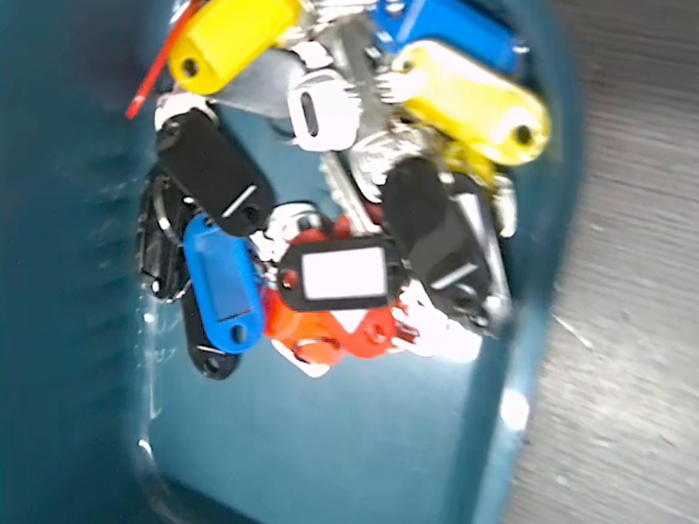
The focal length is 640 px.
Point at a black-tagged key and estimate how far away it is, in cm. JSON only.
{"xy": [205, 158], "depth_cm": 21.5}
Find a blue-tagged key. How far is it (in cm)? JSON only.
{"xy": [224, 276], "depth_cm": 22.2}
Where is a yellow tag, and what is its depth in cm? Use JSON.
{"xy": [452, 90], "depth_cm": 17.5}
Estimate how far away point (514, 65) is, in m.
0.17
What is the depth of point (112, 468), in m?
0.26
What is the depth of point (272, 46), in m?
0.20
